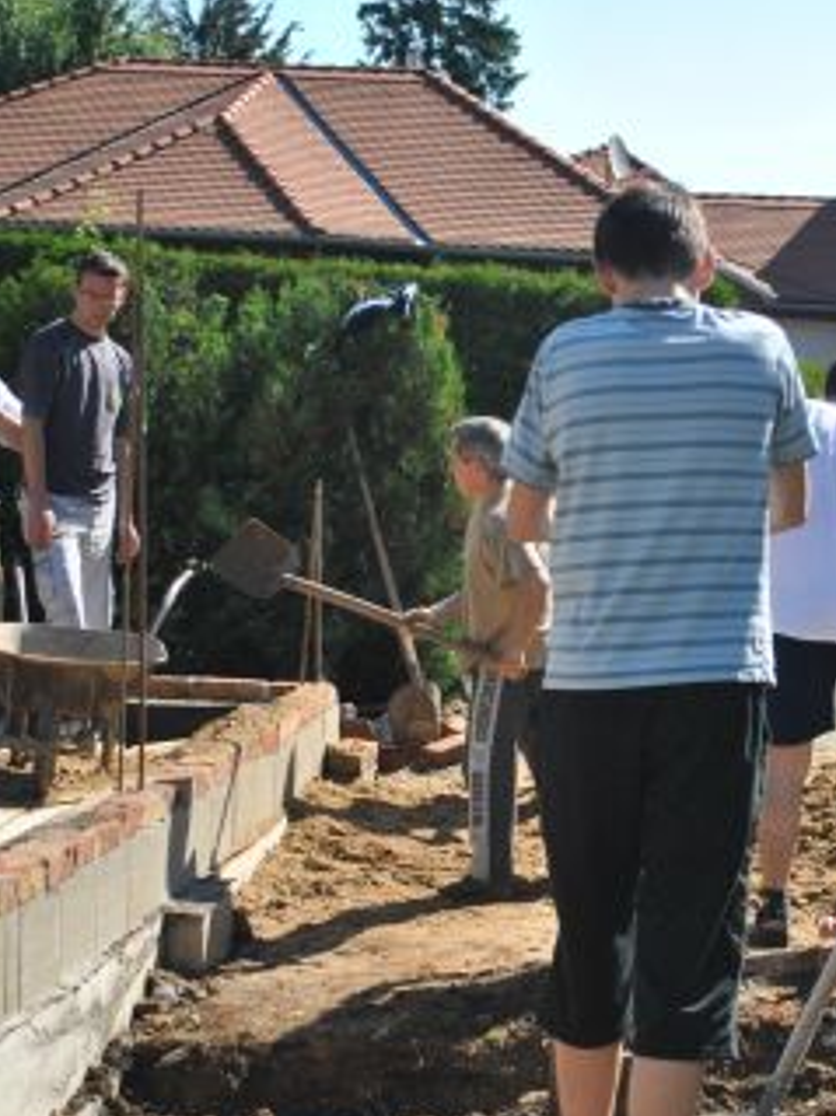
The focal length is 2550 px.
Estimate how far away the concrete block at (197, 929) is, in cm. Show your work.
Opposite edges: (197, 885), (197, 976)
Real span ≈ 25.1 cm
Apparent span = 976 - 885 = 91 px
Distance from the camera = focal length × real span / apparent span = 2550 × 25.1 / 91 = 703.4 cm
